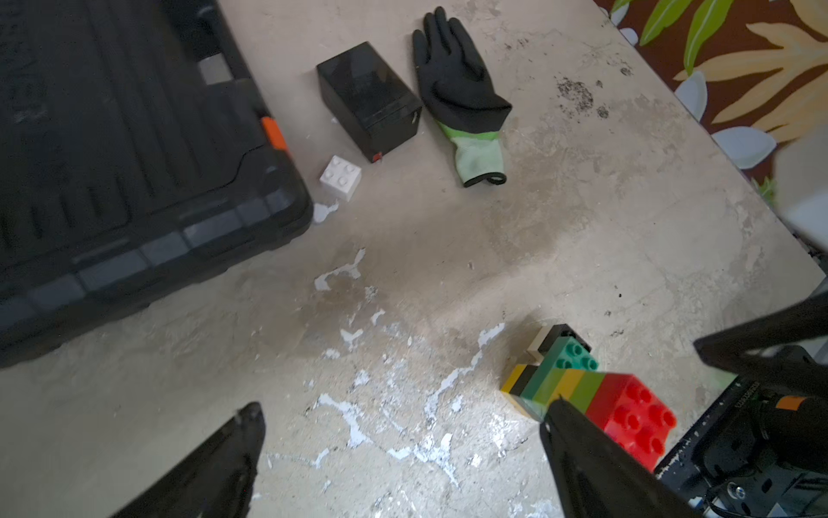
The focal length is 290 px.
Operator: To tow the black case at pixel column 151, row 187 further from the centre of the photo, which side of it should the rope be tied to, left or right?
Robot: left
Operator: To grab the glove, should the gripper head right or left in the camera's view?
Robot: right
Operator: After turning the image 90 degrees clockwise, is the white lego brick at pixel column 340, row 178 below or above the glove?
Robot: above
